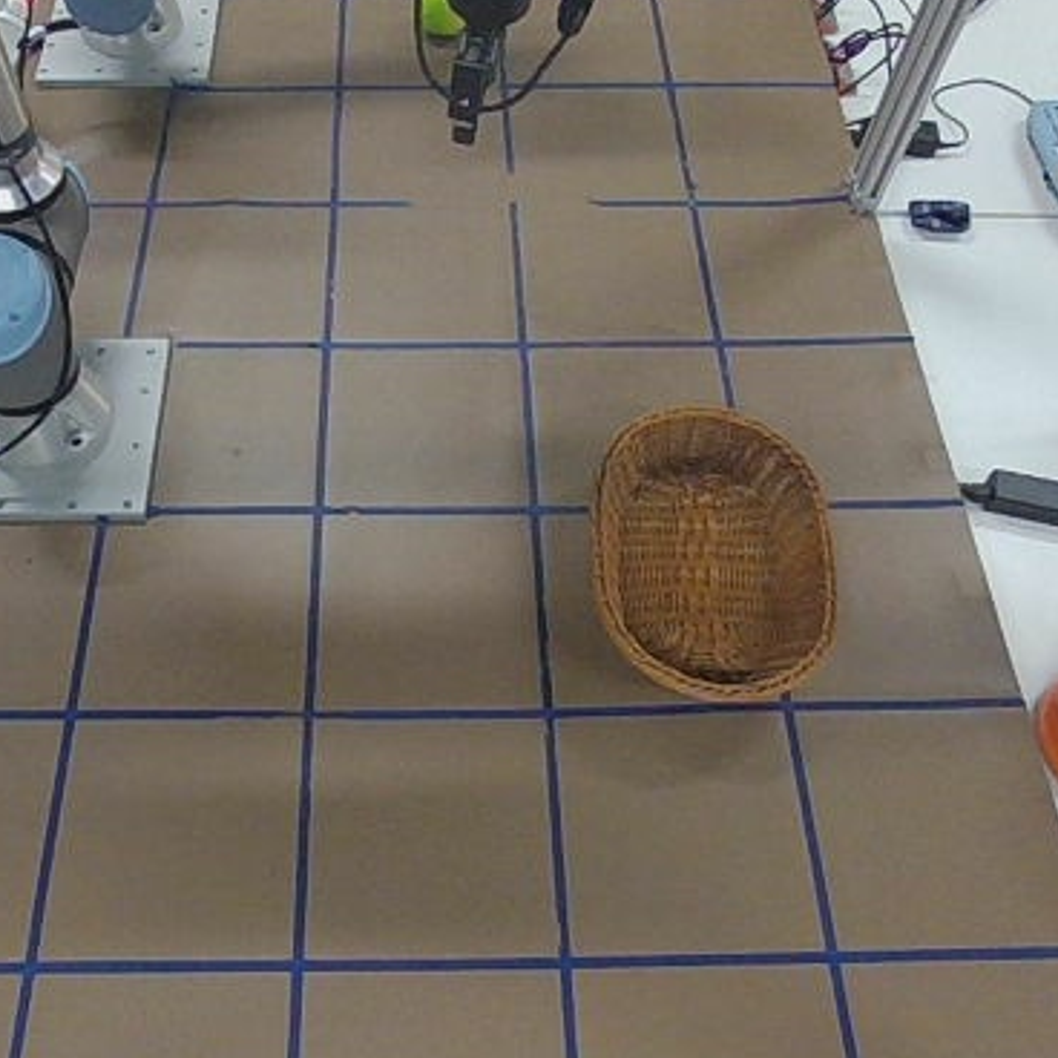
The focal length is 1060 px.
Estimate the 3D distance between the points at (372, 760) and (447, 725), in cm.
8.2
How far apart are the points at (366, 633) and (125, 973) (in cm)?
39.3
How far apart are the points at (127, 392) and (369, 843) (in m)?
0.61
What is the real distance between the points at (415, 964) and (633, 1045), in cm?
19.9
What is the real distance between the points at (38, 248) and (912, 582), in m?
0.97
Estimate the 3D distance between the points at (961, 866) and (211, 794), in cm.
70.8
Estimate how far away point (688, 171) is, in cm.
145.6
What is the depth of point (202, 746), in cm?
105.1
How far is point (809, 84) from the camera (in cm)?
154.2
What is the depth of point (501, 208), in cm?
141.2
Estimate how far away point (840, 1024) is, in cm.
91.6
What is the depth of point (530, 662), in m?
1.09
